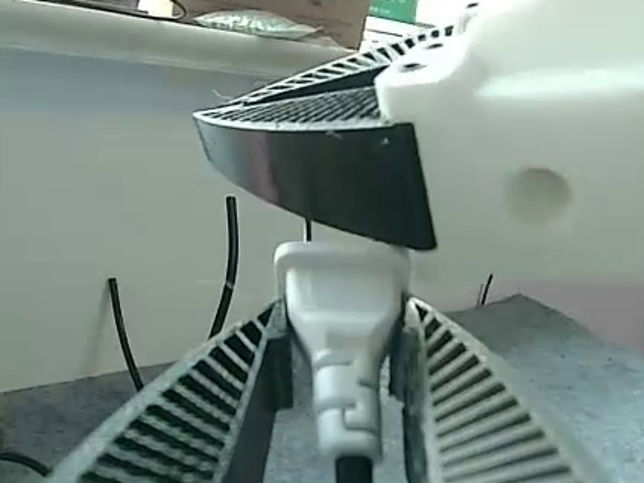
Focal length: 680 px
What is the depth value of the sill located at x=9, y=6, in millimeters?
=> 408 mm
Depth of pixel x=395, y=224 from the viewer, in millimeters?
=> 122 mm
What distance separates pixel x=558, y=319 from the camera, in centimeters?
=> 84 cm
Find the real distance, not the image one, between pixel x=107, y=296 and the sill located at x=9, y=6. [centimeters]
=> 21 cm
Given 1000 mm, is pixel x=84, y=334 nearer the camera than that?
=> yes
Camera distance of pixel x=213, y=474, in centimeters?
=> 9 cm
